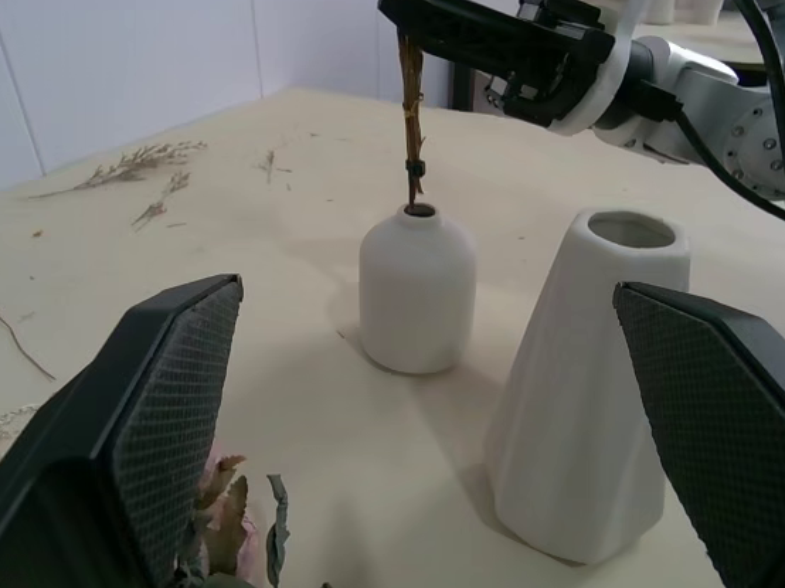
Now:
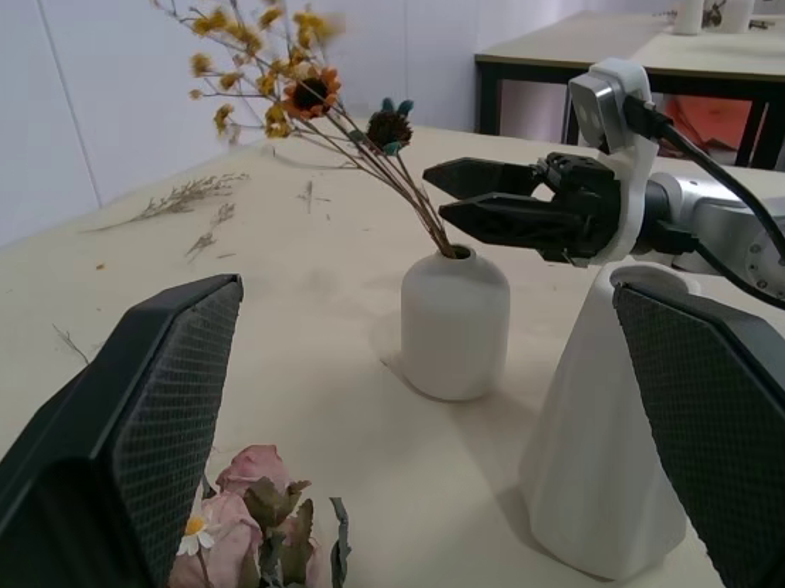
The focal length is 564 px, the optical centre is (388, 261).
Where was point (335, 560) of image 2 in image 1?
[271, 546]
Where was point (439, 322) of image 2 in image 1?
[400, 288]
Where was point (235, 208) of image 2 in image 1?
[190, 177]
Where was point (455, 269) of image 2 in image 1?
[417, 231]
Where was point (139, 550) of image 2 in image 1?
on the gripper
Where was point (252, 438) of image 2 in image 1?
hidden
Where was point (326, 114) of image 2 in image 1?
moved
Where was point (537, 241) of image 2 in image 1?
moved
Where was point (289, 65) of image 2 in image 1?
moved
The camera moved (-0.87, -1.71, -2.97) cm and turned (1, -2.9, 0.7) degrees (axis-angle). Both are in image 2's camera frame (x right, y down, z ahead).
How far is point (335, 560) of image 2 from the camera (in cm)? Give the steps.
In image 1: (271, 546)
Lens distortion: small
Without the rotation = (271, 546) rotated by (-1, 2.9, -0.7) degrees = (303, 557)
Shift in x = 303 − 335 = -32 px
Pixels from centre = 303 − 388 = -85 px
Depth = (focal length × move right − pixels from centre × move ahead) / shift = (564 × (-0.87) − (-85) × (-2.97)) / (-32) = (-490.68 − 252.45) / (-32) = -743.13 / (-32) = 23.2 cm
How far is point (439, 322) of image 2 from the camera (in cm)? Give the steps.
In image 1: (400, 288)
Lens distortion: small
Without the rotation = (400, 288) rotated by (-1, 2.9, -0.7) degrees = (429, 298)
Shift in y = 298 − 322 = -24 px
Pixels from centre = 298 − 261 = 37 px
Depth = (focal length × move down − pixels from centre × move ahead) / shift = (564 × (-1.71) − 37 × (-2.97)) / (-24) = (-964.44 − (-109.89)) / (-24) = -854.55 / (-24) = 35.6 cm
